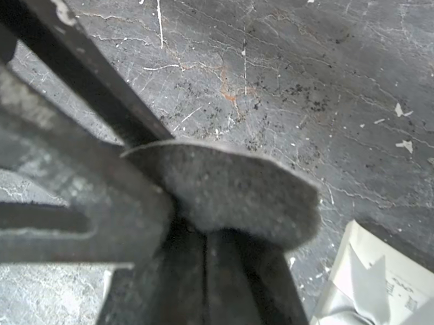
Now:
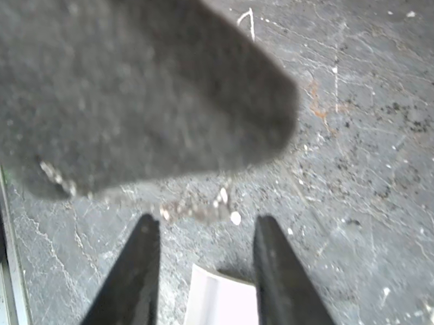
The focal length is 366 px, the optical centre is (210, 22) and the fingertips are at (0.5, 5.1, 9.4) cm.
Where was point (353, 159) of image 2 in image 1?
[261, 140]
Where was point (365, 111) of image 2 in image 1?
[272, 93]
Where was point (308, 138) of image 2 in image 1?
[218, 122]
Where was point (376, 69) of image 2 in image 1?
[281, 52]
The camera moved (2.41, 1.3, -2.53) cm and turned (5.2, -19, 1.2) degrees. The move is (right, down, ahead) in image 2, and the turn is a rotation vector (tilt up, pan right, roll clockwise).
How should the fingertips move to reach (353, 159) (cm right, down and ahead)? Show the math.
Same point in image 1: (261, 140)
Lens distortion: small
With the camera's turn undone = (261, 140) rotated by (-5.2, 19, -1.2) degrees = (404, 192)
Parallax in x = 404 − 353 = 51 px
Pixels from centre = 404 − 210 = 194 px
Depth = (focal length × move right − pixels from centre × move ahead) ÷ parallax = (366 × 2.41 − 194 × (-2.53)) ÷ 51 = (882.06 − (-490.82)) ÷ 51 = 1372.88 ÷ 51 = 26.9 cm
Right of the camera ≈ 10.5 cm
Down from the camera ≈ 9.4 cm
Offset = (right, down, depth) − fingertips = (10.5, 9.4, 26.9) − (0.5, 5.1, 9.4) = (10.0, 4.3, 17.5) cm
Between the fingers? no
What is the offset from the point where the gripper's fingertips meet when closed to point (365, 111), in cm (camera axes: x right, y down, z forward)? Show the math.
Same point in image 1: (272, 93)
Lens distortion: small
With the camera's turn undone = (272, 93) rotated by (-5.2, 19, -1.2) degrees = (415, 137)
Parallax in x = 415 − 365 = 50 px
Pixels from centre = 415 − 210 = 205 px
Depth = (focal length × move right − pixels from centre × move ahead) ÷ parallax = (366 × 2.41 − 205 × (-2.53)) ÷ 50 = (882.06 − (-518.65)) ÷ 50 = 1400.71 ÷ 50 = 28.0 cm
Right of the camera ≈ 11.9 cm
Down from the camera ≈ 6.4 cm
Offset = (right, down, depth) − fingertips = (11.9, 6.4, 28.0) − (0.5, 5.1, 9.4) = (11.4, 1.3, 18.6) cm
Between the fingers? no
